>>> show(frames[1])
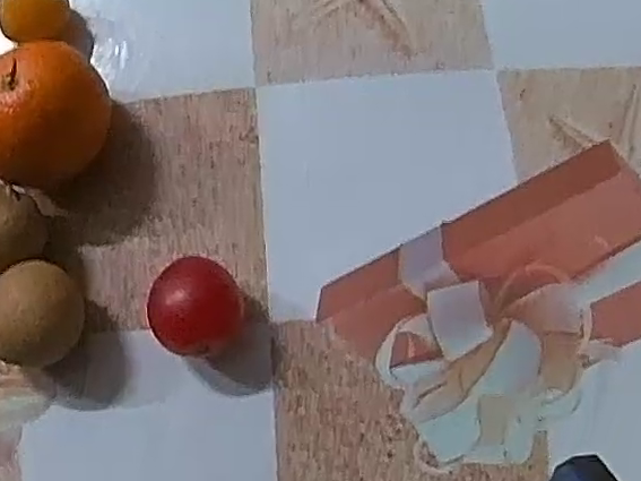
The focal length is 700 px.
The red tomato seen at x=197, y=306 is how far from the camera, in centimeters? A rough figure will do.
~15cm
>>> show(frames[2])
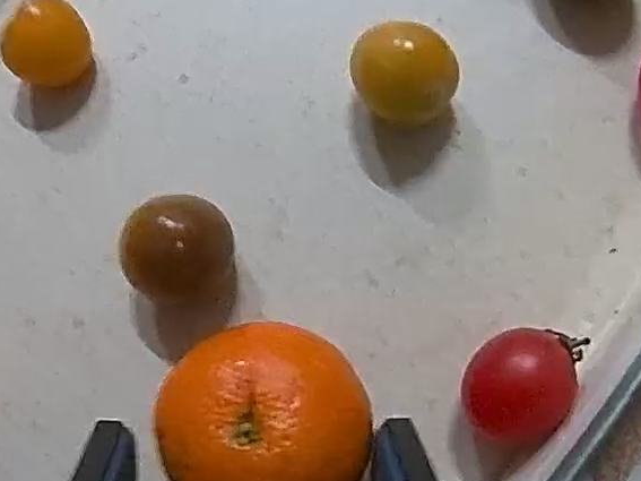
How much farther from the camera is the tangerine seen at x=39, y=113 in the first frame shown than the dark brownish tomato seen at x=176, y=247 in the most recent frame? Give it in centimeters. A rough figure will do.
3cm
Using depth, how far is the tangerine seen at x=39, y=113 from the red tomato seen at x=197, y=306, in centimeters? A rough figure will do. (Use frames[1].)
~6cm
